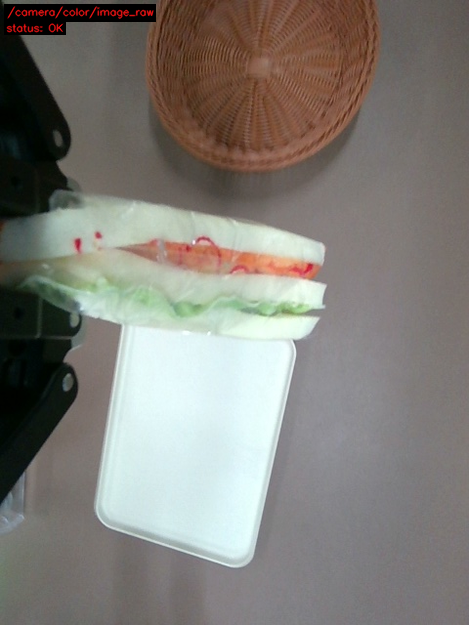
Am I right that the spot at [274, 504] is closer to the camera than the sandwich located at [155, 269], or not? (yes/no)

no

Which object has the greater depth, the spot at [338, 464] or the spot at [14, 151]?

spot at [338, 464]

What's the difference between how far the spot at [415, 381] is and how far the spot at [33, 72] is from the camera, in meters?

0.426

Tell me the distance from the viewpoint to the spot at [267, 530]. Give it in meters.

0.578

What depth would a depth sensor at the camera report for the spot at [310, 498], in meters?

0.563

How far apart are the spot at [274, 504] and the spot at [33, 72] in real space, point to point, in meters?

0.603

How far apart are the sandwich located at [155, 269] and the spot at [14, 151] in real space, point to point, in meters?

0.049

